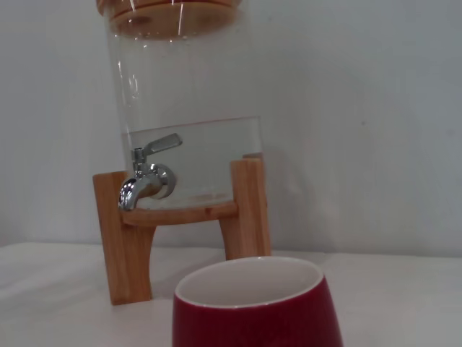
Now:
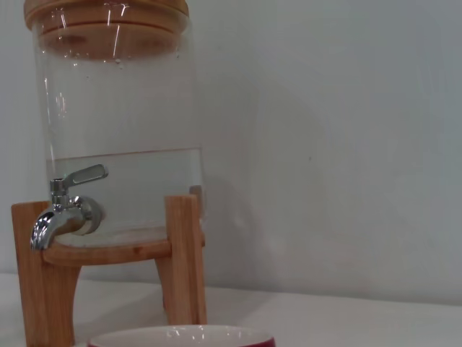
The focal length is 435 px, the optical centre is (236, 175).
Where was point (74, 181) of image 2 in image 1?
[153, 149]
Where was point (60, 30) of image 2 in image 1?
[129, 13]
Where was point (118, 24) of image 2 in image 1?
[182, 3]
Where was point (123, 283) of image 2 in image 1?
[186, 248]
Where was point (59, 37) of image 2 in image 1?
[129, 20]
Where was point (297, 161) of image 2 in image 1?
[350, 126]
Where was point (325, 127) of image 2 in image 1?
[378, 91]
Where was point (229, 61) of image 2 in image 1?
[281, 32]
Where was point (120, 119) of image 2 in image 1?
[187, 93]
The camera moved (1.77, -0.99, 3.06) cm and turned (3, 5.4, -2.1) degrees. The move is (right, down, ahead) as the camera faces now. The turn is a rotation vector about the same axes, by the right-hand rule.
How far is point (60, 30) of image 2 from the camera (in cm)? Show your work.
Match in image 1: (129, 13)
Lens distortion: small
With the camera's turn undone = (129, 13) rotated by (-3, -5.4, 2.1) degrees = (93, 30)
Disparity in x = 93 - 60 = 33 px
Pixels from centre = 93 - 236 = -143 px
Depth = (focal length * move right - pixels from centre * move ahead) / disparity = (435 * 1.77 - (-143) * 3.06) / 33 = (769.95 - (-437.58)) / 33 = 1207.53 / 33 = 36.6 cm
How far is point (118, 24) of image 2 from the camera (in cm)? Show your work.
Match in image 1: (182, 3)
Lens distortion: small
With the camera's turn undone = (182, 3) rotated by (-3, -5.4, 2.1) degrees = (147, 24)
Disparity in x = 147 - 118 = 29 px
Pixels from centre = 147 - 236 = -89 px
Depth = (focal length * move right - pixels from centre * move ahead) / disparity = (435 * 1.77 - (-89) * 3.06) / 29 = (769.95 - (-272.34)) / 29 = 1042.29 / 29 = 35.9 cm
